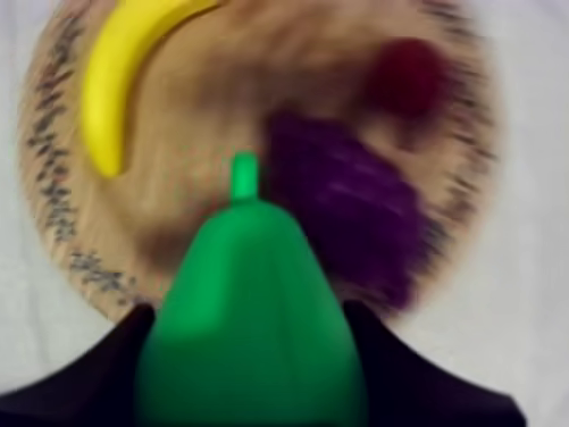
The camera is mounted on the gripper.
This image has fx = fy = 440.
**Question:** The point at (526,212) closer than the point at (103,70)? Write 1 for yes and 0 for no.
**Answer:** 0

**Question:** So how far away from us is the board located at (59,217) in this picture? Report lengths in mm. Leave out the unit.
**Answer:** 244

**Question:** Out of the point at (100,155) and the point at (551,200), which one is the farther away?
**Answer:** point at (551,200)

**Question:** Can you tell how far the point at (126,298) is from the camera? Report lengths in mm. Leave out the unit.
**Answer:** 250

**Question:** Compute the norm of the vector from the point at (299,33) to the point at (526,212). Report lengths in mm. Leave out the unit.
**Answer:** 191

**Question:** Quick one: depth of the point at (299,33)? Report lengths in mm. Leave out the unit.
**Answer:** 250

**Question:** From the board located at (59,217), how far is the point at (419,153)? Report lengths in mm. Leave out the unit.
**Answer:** 222

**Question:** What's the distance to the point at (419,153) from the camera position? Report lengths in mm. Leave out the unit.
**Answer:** 257

